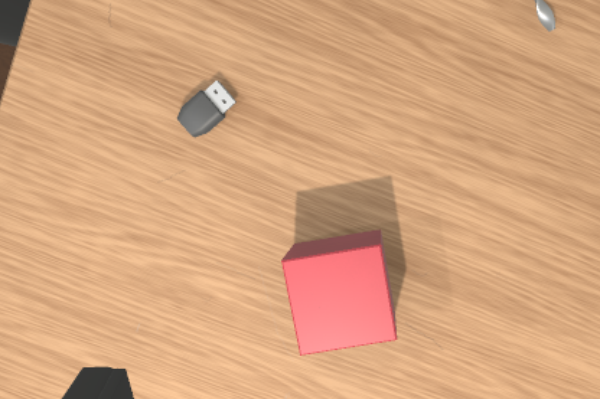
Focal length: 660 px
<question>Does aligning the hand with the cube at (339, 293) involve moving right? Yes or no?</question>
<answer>no</answer>
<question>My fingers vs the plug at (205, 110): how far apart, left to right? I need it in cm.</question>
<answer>9.0 cm left</answer>
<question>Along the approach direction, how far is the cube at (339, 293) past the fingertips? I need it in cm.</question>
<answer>16.2 cm</answer>
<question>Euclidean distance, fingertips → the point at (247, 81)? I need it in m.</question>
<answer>0.252 m</answer>
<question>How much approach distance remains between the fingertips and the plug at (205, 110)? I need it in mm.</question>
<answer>226 mm</answer>
